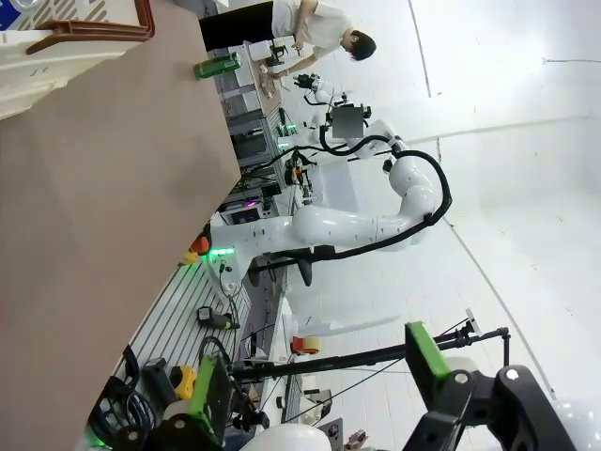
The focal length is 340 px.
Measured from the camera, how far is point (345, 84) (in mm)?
3980

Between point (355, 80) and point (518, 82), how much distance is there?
2.319 metres

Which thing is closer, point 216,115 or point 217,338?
point 217,338

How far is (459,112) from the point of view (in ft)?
12.984

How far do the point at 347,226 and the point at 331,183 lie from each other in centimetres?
178.9

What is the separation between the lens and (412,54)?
3692mm

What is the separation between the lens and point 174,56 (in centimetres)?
82.8

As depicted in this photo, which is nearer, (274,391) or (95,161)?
(95,161)

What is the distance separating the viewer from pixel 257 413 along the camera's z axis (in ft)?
3.113

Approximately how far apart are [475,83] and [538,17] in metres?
1.517

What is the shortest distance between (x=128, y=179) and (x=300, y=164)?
2.424 m

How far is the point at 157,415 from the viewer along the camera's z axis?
0.610 metres

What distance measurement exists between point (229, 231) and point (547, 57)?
5001mm

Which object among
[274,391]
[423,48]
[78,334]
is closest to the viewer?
[78,334]

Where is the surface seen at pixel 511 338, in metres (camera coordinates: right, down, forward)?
(1.996, 0.973, 2.598)

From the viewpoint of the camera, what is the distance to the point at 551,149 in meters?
3.978

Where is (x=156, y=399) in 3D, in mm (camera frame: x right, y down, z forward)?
(-295, 355, 625)

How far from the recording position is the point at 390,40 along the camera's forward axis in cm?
363.8

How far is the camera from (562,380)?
6.594 ft

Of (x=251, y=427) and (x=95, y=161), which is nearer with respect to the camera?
(x=95, y=161)

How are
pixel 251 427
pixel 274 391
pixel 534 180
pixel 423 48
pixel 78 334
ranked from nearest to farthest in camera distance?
1. pixel 78 334
2. pixel 251 427
3. pixel 274 391
4. pixel 423 48
5. pixel 534 180

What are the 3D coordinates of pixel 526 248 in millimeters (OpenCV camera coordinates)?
(2877, 191, 3558)

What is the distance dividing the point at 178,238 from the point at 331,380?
245.6cm
